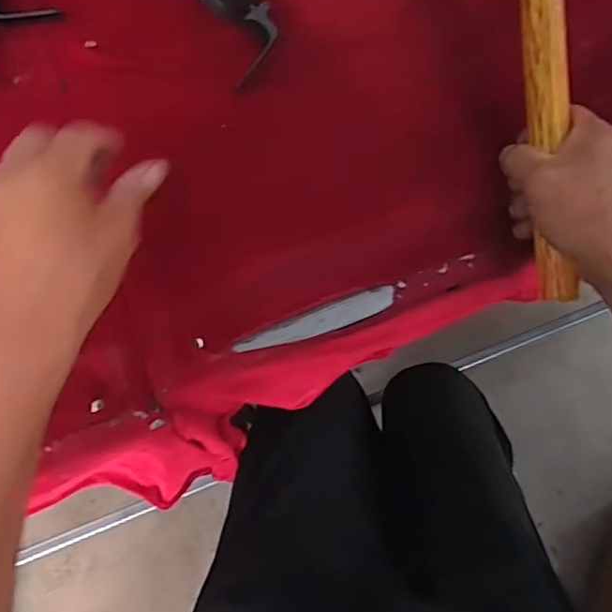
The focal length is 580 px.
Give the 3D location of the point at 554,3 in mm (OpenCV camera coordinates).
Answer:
(183, -223, 417)

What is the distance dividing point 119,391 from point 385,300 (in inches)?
8.27

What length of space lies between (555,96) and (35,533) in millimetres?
1029

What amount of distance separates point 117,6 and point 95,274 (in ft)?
1.100

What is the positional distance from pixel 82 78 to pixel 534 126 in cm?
39.3

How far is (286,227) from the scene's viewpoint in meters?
0.473

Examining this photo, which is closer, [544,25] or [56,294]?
[56,294]

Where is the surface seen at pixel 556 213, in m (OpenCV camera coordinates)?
(0.171, -0.064, 0.393)

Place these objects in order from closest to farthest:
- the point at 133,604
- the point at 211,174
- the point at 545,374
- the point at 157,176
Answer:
the point at 157,176
the point at 211,174
the point at 133,604
the point at 545,374

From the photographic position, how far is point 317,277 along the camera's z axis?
457mm

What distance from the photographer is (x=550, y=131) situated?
1.382 ft

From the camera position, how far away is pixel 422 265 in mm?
450

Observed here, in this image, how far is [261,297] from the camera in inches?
18.02

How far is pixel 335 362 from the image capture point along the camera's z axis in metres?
0.514

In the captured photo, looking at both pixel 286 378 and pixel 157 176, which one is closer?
pixel 157 176

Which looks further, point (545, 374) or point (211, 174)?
point (545, 374)

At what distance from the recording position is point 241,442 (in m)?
0.543

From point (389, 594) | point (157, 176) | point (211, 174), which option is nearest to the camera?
point (157, 176)

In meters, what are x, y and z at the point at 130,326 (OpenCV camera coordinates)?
(-0.134, 0.015, 0.448)

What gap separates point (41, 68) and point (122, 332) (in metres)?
0.270

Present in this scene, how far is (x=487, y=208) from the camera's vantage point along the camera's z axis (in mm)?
455

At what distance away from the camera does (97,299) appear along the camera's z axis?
0.352 metres

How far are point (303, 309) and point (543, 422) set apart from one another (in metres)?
0.908
